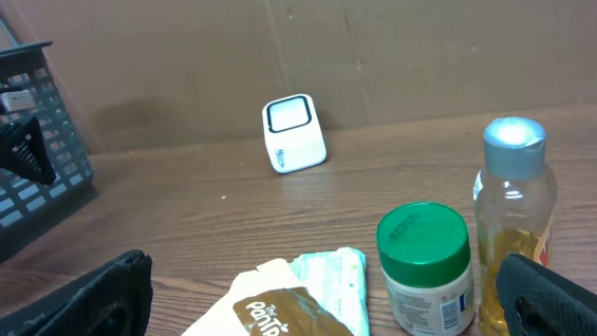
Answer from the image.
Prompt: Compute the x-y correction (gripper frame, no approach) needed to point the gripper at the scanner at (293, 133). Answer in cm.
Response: Move 6.9 cm left and 13.7 cm down.

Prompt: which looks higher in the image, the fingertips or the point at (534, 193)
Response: In the image, the point at (534, 193) appears higher than the fingertips.

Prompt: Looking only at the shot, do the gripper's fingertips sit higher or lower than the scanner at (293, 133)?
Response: The gripper's fingertips are lower in the shot.

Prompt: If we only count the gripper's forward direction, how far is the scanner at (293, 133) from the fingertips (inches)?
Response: Estimated 16.7 in.

